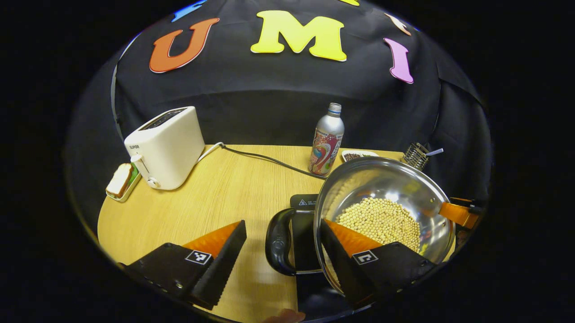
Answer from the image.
I'm curious how wide the metal bottle is.
Options: 1.4 inches | 3.7 inches | 2.3 inches | 0.9 inches
Answer:
2.3 inches
Which is at a greater distance from the camera, the metal bottle or the steel pot?
Options: the steel pot | the metal bottle
Answer:
the metal bottle
